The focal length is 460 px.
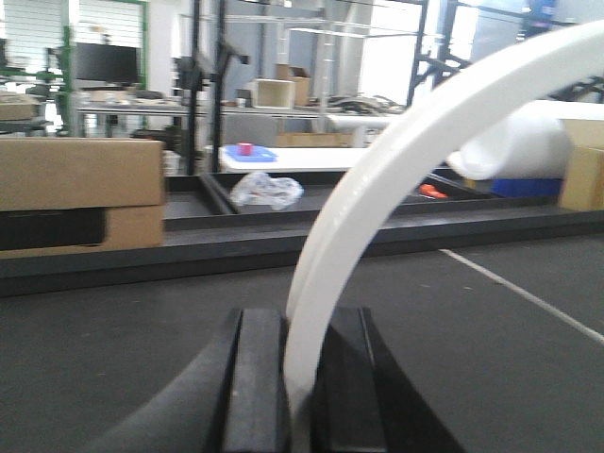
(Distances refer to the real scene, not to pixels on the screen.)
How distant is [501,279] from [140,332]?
80.6cm

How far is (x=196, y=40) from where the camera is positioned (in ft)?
5.801

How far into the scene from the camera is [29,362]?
687 mm

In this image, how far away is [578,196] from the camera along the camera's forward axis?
5.309 ft

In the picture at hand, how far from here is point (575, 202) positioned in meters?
1.631

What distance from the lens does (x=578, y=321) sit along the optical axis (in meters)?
0.935

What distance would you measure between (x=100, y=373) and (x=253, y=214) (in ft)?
2.039

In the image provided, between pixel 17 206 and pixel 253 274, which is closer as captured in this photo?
pixel 17 206

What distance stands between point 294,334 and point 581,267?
1.325 m

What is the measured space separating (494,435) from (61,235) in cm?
77.3

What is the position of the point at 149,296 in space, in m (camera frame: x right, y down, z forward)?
(-0.272, 0.174, 0.892)

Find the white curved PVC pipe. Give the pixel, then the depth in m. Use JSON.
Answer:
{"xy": [396, 160], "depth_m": 0.096}

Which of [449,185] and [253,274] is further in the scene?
[449,185]

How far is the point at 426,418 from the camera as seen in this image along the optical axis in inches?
3.16

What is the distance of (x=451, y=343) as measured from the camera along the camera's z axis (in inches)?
32.53

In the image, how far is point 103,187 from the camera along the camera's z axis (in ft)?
2.853

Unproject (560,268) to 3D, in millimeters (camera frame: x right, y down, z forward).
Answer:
(668, 157, 1176)

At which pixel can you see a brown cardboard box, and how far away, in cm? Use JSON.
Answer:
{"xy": [80, 174], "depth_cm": 84.9}
